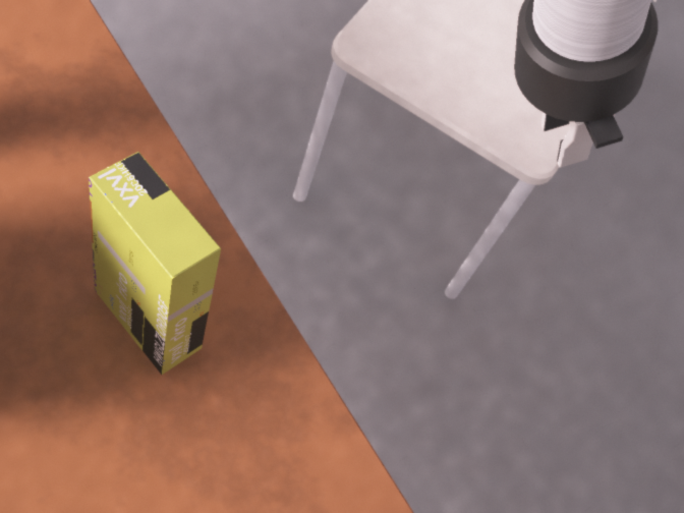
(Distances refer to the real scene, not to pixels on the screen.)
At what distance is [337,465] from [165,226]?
245mm

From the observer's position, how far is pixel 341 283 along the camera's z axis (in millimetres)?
1845

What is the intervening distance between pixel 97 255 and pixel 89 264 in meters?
0.07

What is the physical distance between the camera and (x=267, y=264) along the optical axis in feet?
6.01

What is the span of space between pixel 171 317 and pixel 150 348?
0.272 ft

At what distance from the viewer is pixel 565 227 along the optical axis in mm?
2037

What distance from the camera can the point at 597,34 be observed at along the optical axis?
50.7 centimetres

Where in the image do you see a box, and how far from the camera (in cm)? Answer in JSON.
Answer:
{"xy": [151, 261], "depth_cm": 59.2}

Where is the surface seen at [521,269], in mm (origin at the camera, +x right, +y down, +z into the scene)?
(389, 28, 1956)

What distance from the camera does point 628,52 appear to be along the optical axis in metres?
0.53

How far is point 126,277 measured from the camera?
65.3 centimetres

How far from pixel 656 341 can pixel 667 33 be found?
0.95 metres

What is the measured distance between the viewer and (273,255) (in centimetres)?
184.3

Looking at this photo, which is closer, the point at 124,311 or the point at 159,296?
the point at 159,296

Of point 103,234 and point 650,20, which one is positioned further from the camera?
point 103,234

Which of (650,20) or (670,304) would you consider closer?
(650,20)

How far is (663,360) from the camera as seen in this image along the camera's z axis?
1.92 m

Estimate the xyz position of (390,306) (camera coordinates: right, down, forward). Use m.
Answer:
(0.098, 0.103, 1.842)
